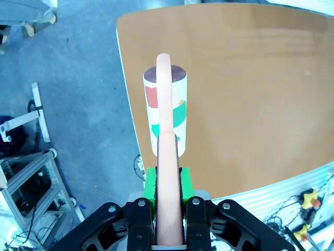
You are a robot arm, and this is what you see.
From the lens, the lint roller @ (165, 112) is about 14 cm away.
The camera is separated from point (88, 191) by 153 cm.
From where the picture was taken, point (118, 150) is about 143 cm away.
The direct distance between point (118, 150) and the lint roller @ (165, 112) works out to 135 cm.
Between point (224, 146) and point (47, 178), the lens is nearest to point (224, 146).
